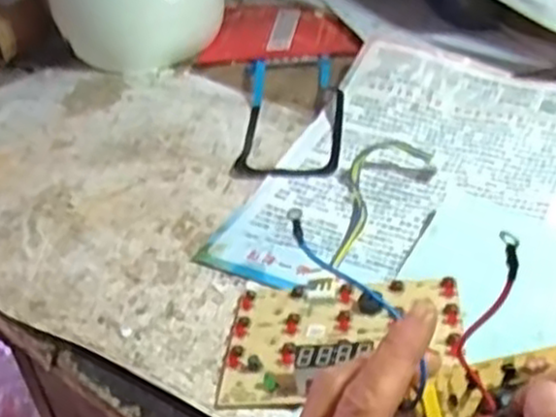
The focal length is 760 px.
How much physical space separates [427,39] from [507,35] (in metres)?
0.07

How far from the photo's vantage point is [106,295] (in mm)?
475

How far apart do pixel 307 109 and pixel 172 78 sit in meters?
0.15

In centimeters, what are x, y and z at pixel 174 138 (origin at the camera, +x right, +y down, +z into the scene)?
(-8.4, -5.7, 61.9)

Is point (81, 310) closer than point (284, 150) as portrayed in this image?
Yes

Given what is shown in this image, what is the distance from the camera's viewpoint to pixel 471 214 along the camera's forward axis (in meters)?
0.48

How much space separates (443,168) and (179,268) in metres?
0.20

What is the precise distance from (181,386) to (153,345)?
0.121ft

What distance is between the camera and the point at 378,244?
48.5 cm

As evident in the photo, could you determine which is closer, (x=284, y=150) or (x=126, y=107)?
(x=284, y=150)

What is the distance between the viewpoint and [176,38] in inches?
28.43

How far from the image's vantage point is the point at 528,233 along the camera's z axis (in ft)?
1.52

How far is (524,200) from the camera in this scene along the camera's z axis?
49.5 centimetres

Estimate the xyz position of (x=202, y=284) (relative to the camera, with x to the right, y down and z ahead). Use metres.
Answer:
(-0.047, 0.047, 0.472)

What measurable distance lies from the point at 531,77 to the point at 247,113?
23.2 centimetres

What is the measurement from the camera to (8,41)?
773 mm

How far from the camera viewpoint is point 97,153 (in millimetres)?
611

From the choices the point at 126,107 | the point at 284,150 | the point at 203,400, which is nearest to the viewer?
the point at 203,400

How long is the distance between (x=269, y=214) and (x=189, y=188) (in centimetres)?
7.4

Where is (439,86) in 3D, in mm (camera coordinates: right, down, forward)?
(128, -97, 603)

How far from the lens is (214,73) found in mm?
709

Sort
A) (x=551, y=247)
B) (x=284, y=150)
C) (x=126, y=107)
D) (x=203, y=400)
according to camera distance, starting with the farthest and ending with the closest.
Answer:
(x=126, y=107), (x=284, y=150), (x=551, y=247), (x=203, y=400)

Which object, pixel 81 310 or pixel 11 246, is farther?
pixel 11 246
